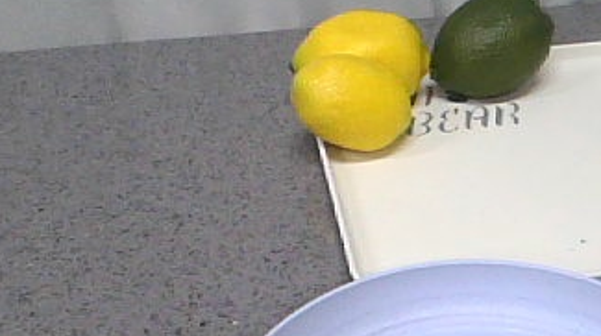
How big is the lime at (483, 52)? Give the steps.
Actual size ≈ 8.2 cm
Edge pixels: (446, 90), (535, 1)
Size in the image = √((535 − 446)² + (90 − 1)²) = 126 px
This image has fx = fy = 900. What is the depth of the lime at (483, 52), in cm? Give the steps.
Distance from the camera = focal length × actual size / size in the image = 900 × 8.2 / 126 = 58.6 cm
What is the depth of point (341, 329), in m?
0.423
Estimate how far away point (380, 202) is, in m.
0.536
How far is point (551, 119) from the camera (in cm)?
61.2
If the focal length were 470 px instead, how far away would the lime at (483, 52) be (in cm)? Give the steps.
Distance from the camera = focal length × actual size / size in the image = 470 × 8.2 / 126 = 30.6 cm
